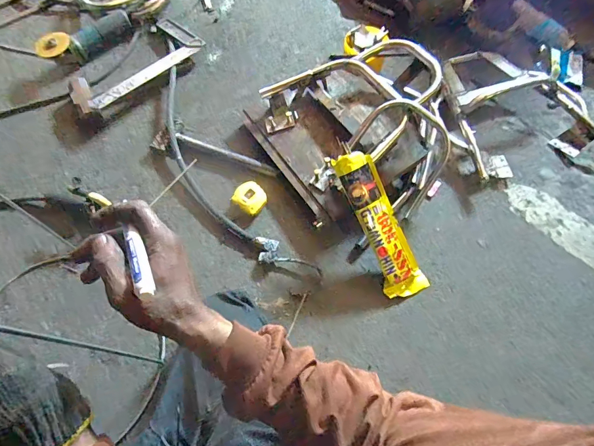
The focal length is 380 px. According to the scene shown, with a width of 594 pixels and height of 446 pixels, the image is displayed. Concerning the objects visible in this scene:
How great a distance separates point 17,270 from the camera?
0.81 m

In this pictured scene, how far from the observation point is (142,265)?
0.31 m

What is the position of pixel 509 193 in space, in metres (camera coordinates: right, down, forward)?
(0.492, -0.069, 0.893)

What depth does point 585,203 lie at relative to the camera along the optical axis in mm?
894

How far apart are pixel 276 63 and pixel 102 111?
0.48m

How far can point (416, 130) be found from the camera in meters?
0.88

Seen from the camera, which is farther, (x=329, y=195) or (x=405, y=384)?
(x=329, y=195)

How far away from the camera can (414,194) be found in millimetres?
872

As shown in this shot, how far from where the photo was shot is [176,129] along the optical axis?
36.67 inches

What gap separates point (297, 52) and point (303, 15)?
153 millimetres

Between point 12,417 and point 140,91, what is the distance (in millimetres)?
883

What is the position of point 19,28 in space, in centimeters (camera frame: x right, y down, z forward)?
(-83.9, -58.7, 110.4)

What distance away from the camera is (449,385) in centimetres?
73.2

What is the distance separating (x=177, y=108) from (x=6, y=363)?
80.6 cm

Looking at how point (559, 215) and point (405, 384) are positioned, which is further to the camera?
point (559, 215)

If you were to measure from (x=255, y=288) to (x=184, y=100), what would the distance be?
53.5 centimetres

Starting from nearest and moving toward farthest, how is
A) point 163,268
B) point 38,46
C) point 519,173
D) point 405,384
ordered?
1. point 163,268
2. point 405,384
3. point 519,173
4. point 38,46

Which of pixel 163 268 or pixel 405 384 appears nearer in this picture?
pixel 163 268

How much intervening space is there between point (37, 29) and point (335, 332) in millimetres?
1209

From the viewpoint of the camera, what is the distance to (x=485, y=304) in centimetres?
80.2

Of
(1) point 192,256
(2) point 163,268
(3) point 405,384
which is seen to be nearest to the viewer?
(2) point 163,268

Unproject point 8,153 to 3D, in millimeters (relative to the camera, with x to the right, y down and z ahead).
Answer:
(-733, -176, 928)

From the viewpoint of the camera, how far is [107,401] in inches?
27.26
